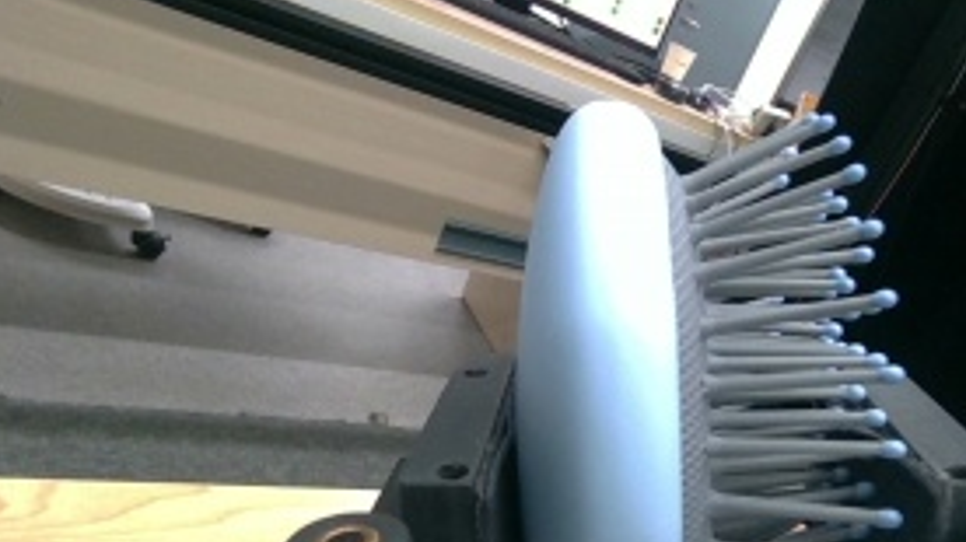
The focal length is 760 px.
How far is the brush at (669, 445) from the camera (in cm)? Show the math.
Physical size ≈ 4.3 cm
Edge pixels: (519, 445), (904, 445)
Size in pixels = 904 - 519 = 385 px
Distance from the camera = focal length × physical size / size in pixels = 760 × 4.3 / 385 = 8.5 cm
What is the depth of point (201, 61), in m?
1.066
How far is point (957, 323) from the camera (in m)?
1.330
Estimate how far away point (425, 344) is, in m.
1.813
